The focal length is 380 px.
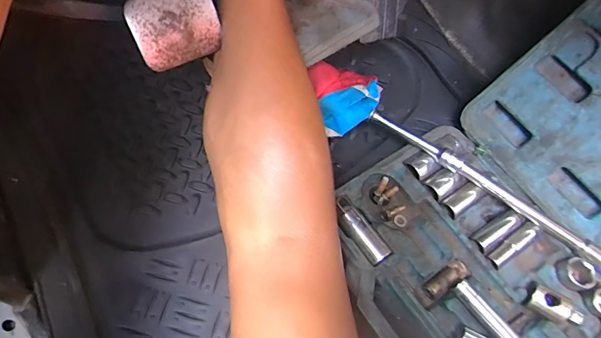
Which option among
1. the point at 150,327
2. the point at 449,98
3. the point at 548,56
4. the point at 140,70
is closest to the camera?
the point at 150,327

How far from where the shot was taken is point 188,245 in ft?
1.141

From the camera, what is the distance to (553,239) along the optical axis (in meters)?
0.342

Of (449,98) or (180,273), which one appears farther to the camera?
(449,98)

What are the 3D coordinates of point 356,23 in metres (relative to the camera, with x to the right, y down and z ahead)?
(0.050, -0.131, 0.341)

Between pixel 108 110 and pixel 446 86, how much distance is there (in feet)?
1.214

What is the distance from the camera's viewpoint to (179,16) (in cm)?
26.0

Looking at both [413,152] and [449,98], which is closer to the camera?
[413,152]

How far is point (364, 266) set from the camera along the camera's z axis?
311 mm

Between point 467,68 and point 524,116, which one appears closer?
point 524,116

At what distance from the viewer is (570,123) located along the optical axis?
0.335 meters

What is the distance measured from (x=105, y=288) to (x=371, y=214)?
0.236 meters

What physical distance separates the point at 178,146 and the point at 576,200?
38.3 cm

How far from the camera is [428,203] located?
0.351 metres

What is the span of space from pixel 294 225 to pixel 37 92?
0.270 m

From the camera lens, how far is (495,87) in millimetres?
364

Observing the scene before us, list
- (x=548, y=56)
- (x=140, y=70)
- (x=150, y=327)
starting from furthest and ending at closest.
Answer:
(x=140, y=70), (x=548, y=56), (x=150, y=327)

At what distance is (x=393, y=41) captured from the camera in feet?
1.531

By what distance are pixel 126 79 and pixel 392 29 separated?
0.266 m

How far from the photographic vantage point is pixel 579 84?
0.343m

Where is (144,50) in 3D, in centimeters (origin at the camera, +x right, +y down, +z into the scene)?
(-10.5, -8.0, 25.5)

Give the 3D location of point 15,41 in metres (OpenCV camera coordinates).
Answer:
(-0.247, -0.110, 0.330)

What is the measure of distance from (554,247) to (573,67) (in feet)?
0.525
